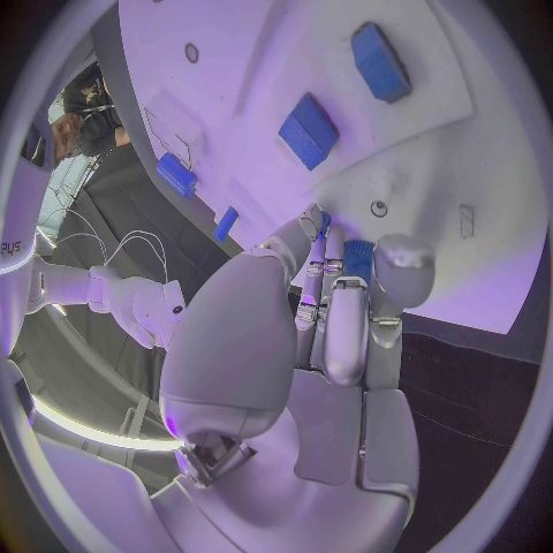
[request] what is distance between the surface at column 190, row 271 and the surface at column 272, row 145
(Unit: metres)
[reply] 1.304m
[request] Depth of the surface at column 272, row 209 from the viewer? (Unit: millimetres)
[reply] 155mm
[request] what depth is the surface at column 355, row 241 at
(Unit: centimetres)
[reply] 10.5cm
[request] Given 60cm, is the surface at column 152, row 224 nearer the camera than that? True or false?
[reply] false
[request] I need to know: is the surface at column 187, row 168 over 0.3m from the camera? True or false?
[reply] false
